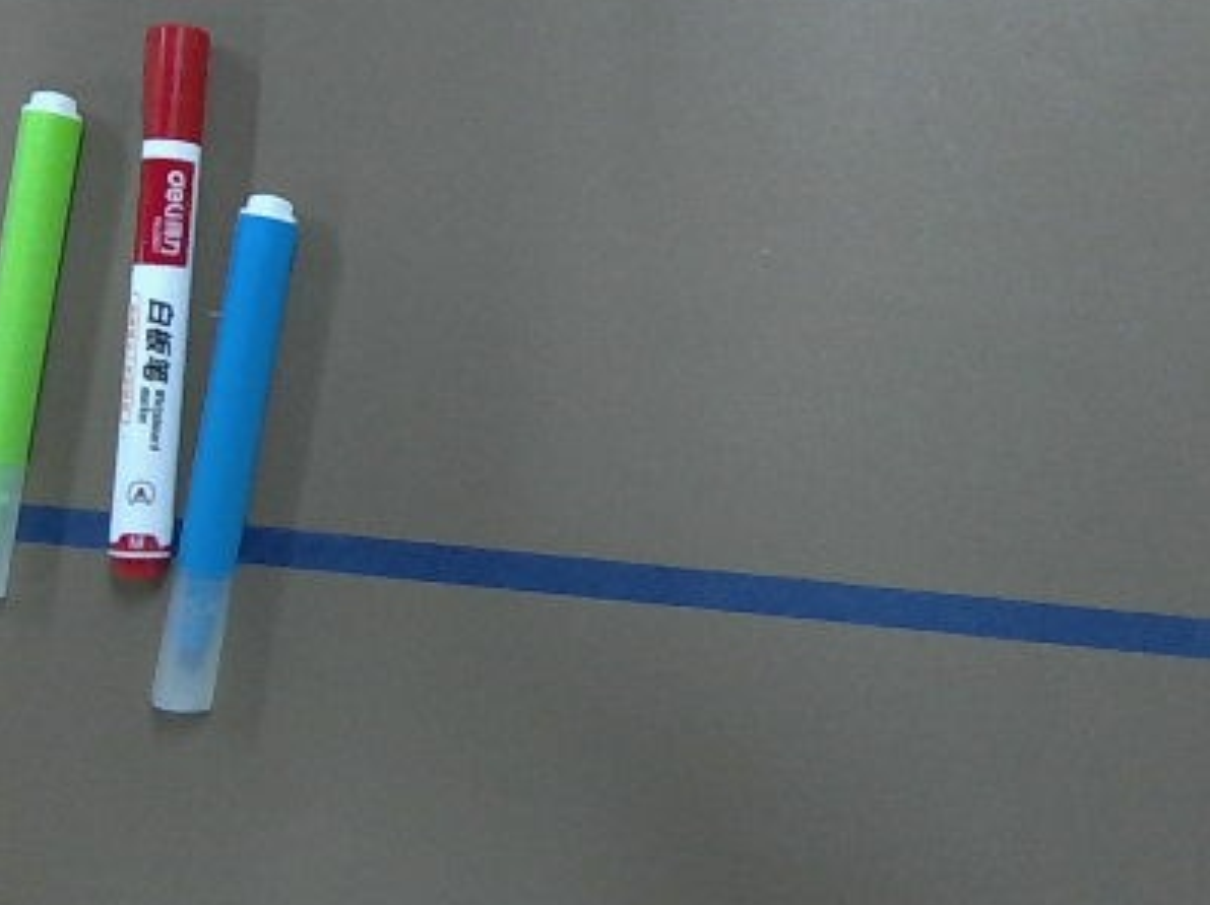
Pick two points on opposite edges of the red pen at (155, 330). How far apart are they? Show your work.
Actual size ≈ 14.2 cm
Edges: (138, 576), (178, 26)
Apparent size = sqrt((178 - 138)^2 + (576 - 26)^2) = 551 px
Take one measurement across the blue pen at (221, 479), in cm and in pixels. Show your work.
Actual size ≈ 13.5 cm
Edges: (180, 711), (273, 195)
Apparent size = sqrt((273 - 180)^2 + (711 - 195)^2) = 524 px
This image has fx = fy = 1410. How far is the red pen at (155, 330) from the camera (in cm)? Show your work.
Depth = focal length * actual size / apparent size = 1410 * 14.2 / 551 = 36.3 cm
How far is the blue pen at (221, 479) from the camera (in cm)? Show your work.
Depth = focal length * actual size / apparent size = 1410 * 13.5 / 524 = 36.3 cm
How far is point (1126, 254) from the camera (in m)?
0.36
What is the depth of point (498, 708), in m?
0.36
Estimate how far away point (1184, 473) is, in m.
0.36
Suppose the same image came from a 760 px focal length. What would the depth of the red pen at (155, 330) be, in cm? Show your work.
Depth = focal length * actual size / apparent size = 760 * 14.2 / 551 = 19.6 cm
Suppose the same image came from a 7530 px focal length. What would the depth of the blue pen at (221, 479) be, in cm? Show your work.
Depth = focal length * actual size / apparent size = 7530 * 13.5 / 524 = 194.0 cm
